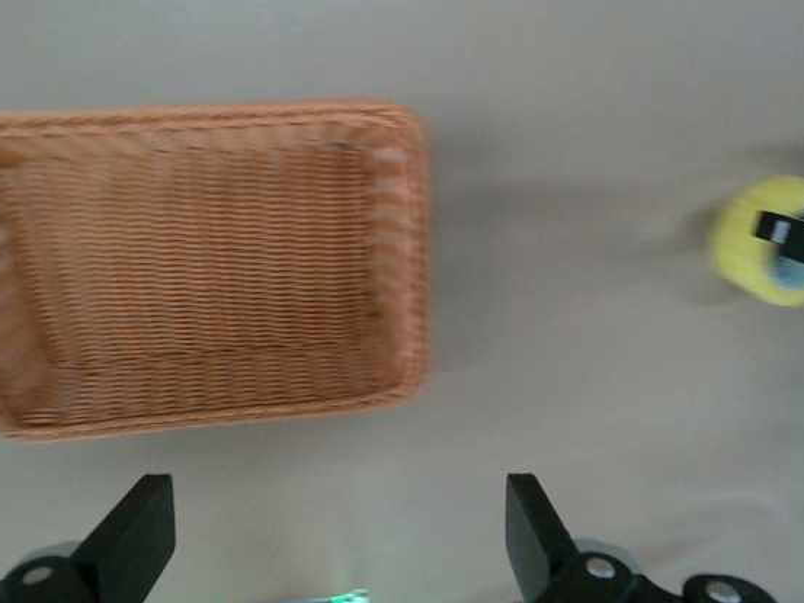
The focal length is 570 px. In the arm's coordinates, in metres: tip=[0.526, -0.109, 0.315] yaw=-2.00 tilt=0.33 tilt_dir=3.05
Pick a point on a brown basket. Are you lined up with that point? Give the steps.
Brown basket: pixel (150, 268)
Where the gripper would land: (317, 199)
Gap right in the picture: about -0.137 m
Gap up in the picture: about -0.047 m
Picture right, in the arm's axes = (cos(yaw), sin(yaw)) = (cos(-2.00), sin(-2.00)) = (-0.416, -0.909)
Picture up, in the arm's axes = (-sin(yaw), cos(yaw)) = (0.909, -0.416)
Move = gap right * picture right + gap up * picture up = -0.137 * (-0.416, -0.909) + (-0.047) * (0.909, -0.416) = (0.014, 0.144) m
New position = tip + move = (0.526, -0.109) + (0.014, 0.144) = (0.540, 0.035) m
Length of the move = sqrt(0.014^2 + 0.144^2) = 0.145 m
Lined up (within 0.02 m)? 0.145 >= 0.02, so no
